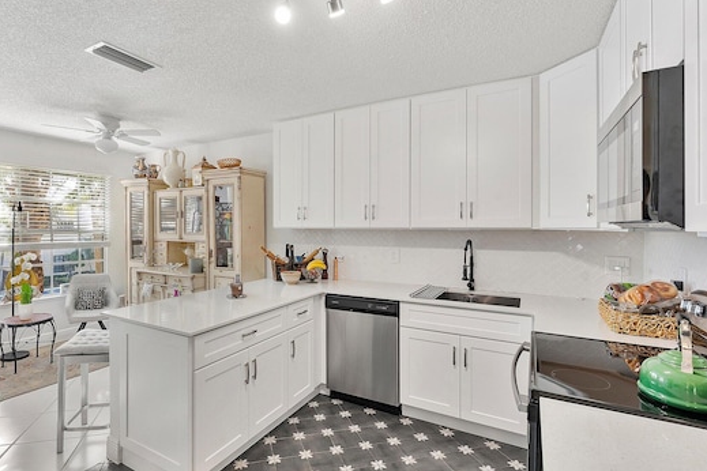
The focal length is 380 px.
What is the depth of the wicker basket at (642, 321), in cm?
177.1
